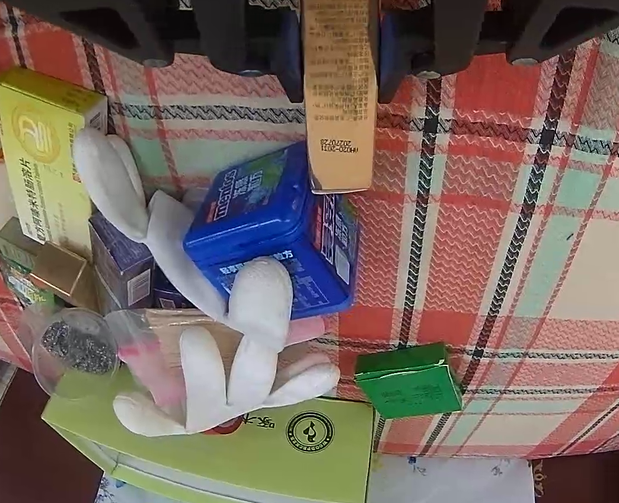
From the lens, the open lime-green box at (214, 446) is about 31 cm away.
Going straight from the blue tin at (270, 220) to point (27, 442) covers 55 cm.
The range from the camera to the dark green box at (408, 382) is 28 cm.
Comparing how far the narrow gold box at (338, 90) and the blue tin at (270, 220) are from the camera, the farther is the blue tin.
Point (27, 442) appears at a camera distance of 46 cm.
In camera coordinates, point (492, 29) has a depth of 8 cm.
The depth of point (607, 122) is 15 cm.
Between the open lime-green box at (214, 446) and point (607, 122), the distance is 32 cm.
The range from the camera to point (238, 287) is 16 cm.
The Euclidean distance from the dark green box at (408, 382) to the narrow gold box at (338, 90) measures 21 cm.
